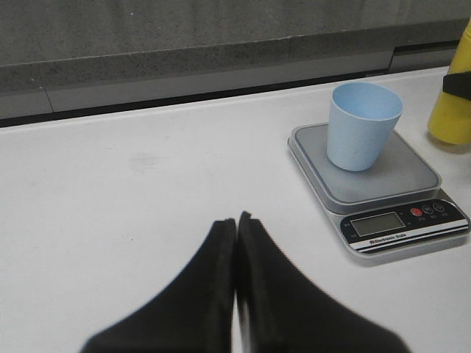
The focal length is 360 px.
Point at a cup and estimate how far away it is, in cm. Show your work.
Position in the image: (365, 112)
Edge pixels: (358, 171), (369, 83)
Size in the image = √((369 - 358)² + (171 - 83)²) = 89 px
Actual size ≈ 10.1 cm
Distance = focal length × actual size / size in the image = 360 × 10.1 / 89 = 40.9 cm
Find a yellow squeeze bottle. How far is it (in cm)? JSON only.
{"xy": [450, 118], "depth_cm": 48.2}
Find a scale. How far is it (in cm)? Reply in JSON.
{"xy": [390, 209], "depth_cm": 40.6}
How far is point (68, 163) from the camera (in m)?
0.48
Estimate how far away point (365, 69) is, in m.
0.68
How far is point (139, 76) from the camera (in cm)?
54.4
